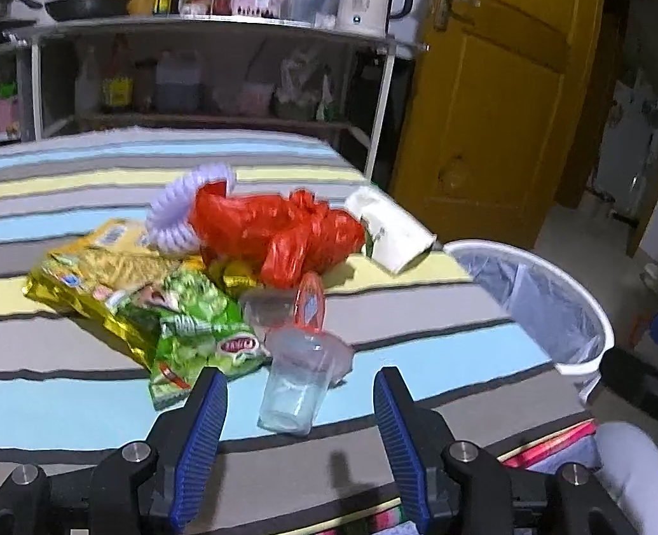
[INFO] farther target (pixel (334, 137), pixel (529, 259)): Pixel (334, 137)
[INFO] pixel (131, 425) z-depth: 0.16m
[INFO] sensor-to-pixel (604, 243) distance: 2.09m
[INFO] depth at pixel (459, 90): 1.15m
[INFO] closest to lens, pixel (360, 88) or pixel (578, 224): Pixel (360, 88)
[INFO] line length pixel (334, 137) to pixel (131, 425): 1.41m
